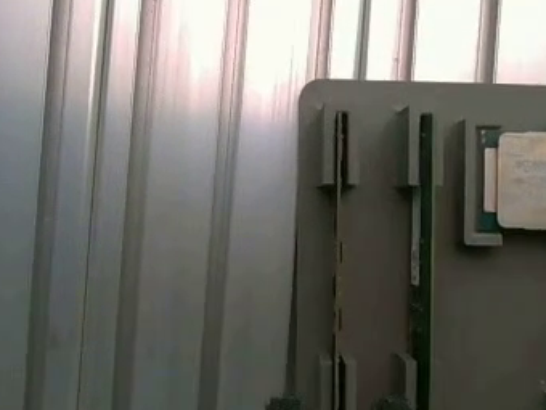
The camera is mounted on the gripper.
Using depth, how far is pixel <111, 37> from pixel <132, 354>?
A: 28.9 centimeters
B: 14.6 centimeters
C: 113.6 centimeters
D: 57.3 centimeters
B
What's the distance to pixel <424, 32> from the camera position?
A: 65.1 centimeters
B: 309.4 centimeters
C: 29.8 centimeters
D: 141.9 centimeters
C
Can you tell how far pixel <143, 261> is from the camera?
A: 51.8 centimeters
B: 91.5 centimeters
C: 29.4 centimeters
C
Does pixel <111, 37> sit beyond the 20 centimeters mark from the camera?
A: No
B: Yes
B
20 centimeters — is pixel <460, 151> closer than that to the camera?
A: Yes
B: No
B
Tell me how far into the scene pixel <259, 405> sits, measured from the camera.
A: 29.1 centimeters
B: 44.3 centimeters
A
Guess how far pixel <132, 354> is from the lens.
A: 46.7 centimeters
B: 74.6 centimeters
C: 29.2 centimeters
C
